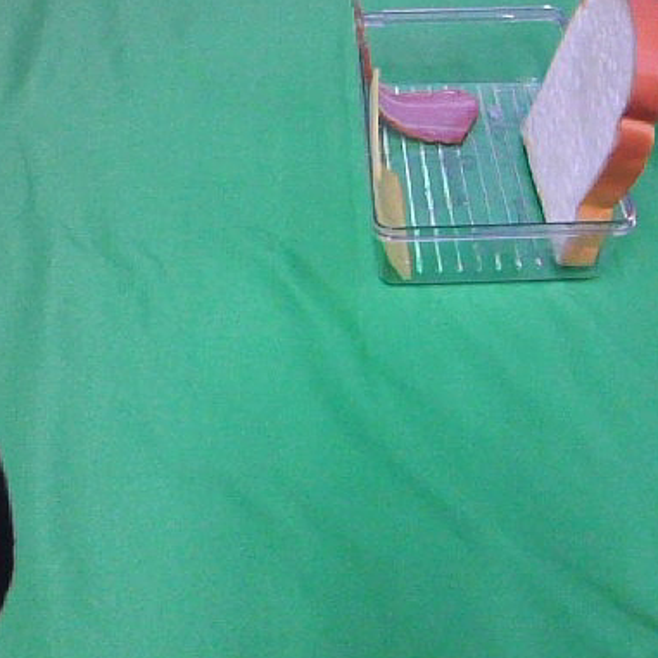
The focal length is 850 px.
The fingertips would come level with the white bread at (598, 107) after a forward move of 31.8 centimeters.
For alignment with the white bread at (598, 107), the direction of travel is right.
